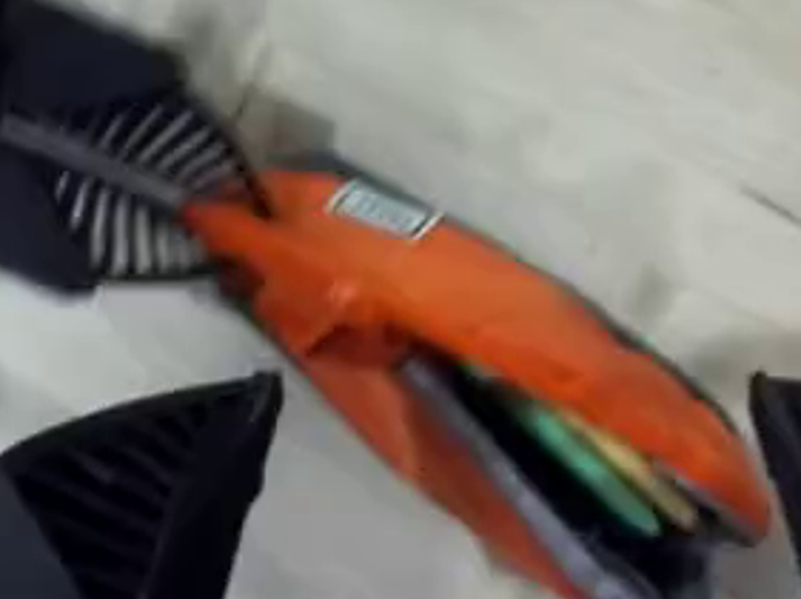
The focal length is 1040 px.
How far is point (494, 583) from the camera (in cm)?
41.0
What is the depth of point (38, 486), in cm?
14.5
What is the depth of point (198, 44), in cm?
45.0
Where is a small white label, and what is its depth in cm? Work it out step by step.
Position in the image: (363, 203)
Edges: (334, 193), (431, 227)
Size in the image = √((431 - 334)² + (227 - 193)²) = 103 px
Physical size ≈ 3.8 cm
Distance = focal length · physical size / size in the image = 1040 · 3.8 / 103 = 38.4 cm
